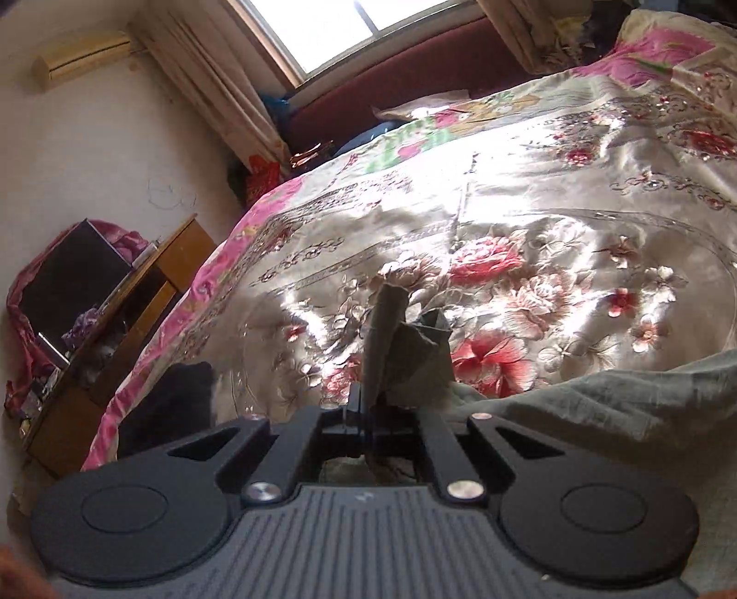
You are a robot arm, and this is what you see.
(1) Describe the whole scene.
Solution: A black gripper holds up a bit of grey-green fabric in a sunlit bedroom, over a shiny cover with red and pale flowers. Behind it are a bright window with beige curtains, a pale wall with an air conditioner, and wooden furniture at the left. The view is tilted, so the room appears to slant.
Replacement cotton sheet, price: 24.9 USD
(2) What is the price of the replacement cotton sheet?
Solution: 24.9 USD
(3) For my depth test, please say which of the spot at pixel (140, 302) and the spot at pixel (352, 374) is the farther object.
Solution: the spot at pixel (140, 302)
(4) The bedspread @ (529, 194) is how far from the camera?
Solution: 43.9 cm
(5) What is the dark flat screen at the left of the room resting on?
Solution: It is resting on a piece of brown wooden furniture.
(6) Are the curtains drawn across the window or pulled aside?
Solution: The curtains are pulled aside, leaving the window uncovered.
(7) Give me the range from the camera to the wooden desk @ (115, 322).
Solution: 119.0 cm
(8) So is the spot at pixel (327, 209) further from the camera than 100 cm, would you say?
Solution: no
